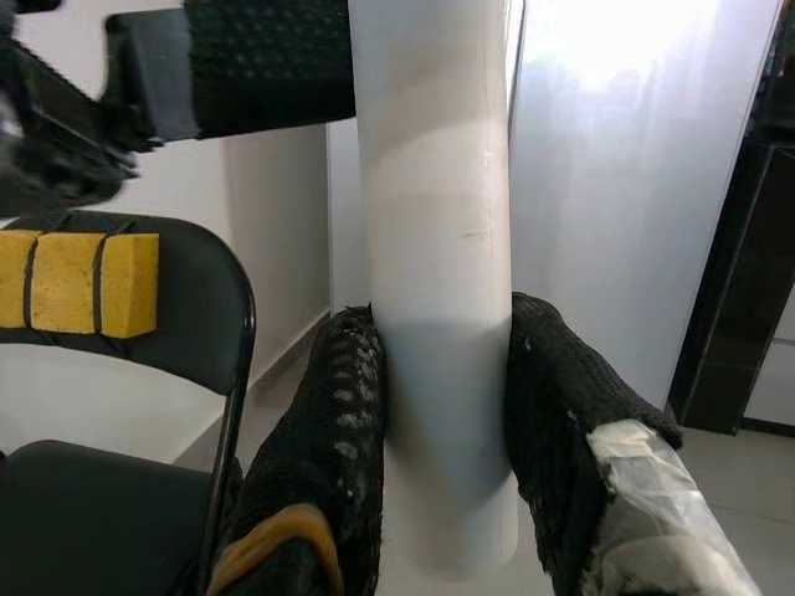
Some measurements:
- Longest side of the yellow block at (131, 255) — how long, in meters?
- Around 0.12 m.
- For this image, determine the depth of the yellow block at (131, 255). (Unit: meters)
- Around 0.57 m.
